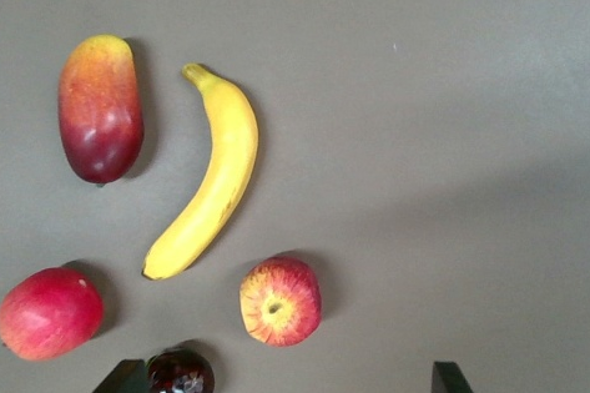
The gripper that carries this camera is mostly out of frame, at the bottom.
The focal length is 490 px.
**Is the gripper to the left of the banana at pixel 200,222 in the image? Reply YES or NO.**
NO

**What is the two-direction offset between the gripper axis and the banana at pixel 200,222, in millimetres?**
left 89; up 25

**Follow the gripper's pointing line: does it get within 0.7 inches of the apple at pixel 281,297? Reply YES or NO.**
NO

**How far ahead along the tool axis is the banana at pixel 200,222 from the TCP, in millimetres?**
241

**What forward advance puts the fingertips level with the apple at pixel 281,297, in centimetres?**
21.5

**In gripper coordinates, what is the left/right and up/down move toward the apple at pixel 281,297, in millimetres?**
left 20; down 31

